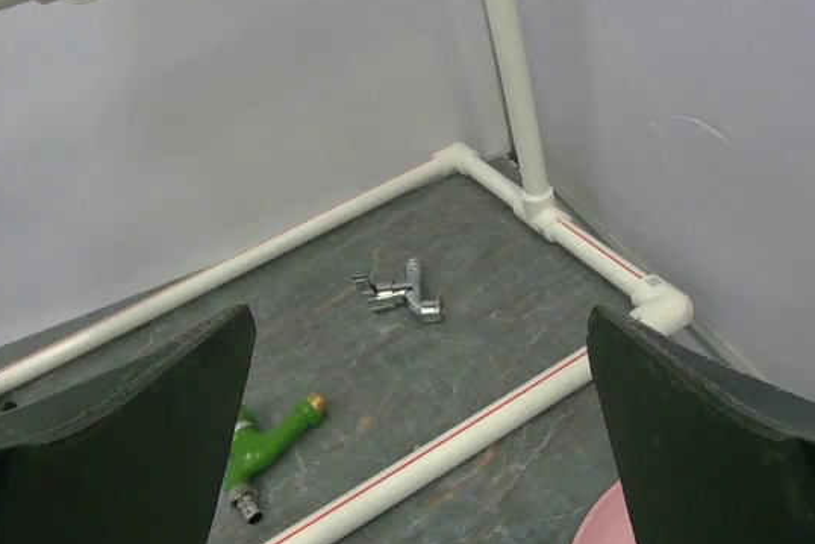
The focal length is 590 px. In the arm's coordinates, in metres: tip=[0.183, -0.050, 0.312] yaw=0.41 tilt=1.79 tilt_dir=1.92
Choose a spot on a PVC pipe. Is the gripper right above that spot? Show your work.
PVC pipe: pixel (362, 503)
Where the gripper would land: below the picture
Offset right in the picture ≈ -0.120 m
Offset up in the picture ≈ 0.121 m
Picture right, in the arm's axes = (cos(yaw), sin(yaw)) = (cos(0.41), sin(0.41)) = (0.917, 0.399)
Picture up, in the arm's axes = (-sin(yaw), cos(yaw)) = (-0.399, 0.917)
Move = offset right × picture right + offset up × picture up = -0.120 × (0.917, 0.399) + 0.121 × (-0.399, 0.917) = (-0.158, 0.063) m
Target = tip + move = (0.183, -0.050) + (-0.158, 0.063) = (0.025, 0.013) m
Distance to move = √((-0.158)² + 0.063²) = 0.170 m
Lined up (within 0.02 m)? 0.170 ≥ 0.02, so no
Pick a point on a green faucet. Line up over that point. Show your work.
Green faucet: pixel (255, 450)
Where the gripper would land: below the picture
Offset right in the picture ≈ -0.216 m
Offset up in the picture ≈ 0.178 m
Picture right, in the arm's axes = (cos(yaw), sin(yaw)) = (cos(0.41), sin(0.41)) = (0.917, 0.399)
Picture up, in the arm's axes = (-sin(yaw), cos(yaw)) = (-0.399, 0.917)
Move = offset right × picture right + offset up × picture up = -0.216 × (0.917, 0.399) + 0.178 × (-0.399, 0.917) = (-0.269, 0.077) m
Target = tip + move = (0.183, -0.050) + (-0.269, 0.077) = (-0.086, 0.027) m
Distance to move = √((-0.269)² + 0.077²) = 0.280 m
Already lined up (within 0.02 m)? 0.280 ≥ 0.02, so no
